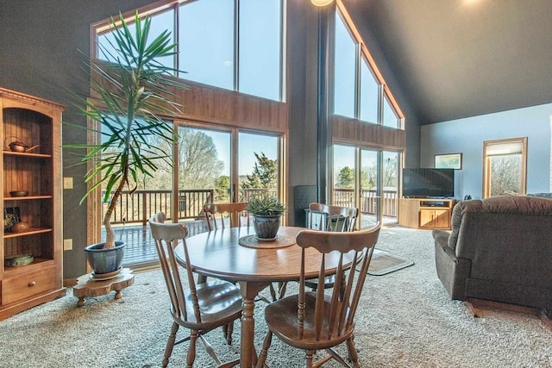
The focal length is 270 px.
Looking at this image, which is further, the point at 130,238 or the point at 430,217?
the point at 430,217

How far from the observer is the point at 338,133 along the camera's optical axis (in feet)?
18.4

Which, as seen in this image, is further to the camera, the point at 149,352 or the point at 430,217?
the point at 430,217

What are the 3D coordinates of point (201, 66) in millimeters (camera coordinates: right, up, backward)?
(-1076, 1692, -3881)

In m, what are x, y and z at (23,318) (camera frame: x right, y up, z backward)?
(-2.04, -1.09, -2.18)

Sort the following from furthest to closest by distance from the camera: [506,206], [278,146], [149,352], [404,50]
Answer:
[404,50]
[278,146]
[506,206]
[149,352]

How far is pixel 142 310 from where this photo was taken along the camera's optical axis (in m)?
2.34

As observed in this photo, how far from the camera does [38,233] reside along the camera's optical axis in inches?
100

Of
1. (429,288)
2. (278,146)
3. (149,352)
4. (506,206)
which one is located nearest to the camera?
(149,352)

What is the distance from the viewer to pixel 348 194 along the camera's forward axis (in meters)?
5.86

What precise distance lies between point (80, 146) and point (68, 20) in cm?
155

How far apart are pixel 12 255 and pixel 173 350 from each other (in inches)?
76.8

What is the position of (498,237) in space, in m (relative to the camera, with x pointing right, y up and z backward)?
(1.86, -0.45, -2.25)

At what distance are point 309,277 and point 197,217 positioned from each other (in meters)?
2.89

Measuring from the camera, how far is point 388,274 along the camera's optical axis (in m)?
3.22

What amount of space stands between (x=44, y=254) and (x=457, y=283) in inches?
154

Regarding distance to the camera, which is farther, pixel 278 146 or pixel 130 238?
pixel 278 146

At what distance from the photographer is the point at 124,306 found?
2412mm

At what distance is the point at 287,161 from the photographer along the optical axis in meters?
4.70

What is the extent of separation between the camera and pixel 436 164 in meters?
6.98

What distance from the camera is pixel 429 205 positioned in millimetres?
6324

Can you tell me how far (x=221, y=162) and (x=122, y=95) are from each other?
1508mm

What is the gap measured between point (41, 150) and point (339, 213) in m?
2.93
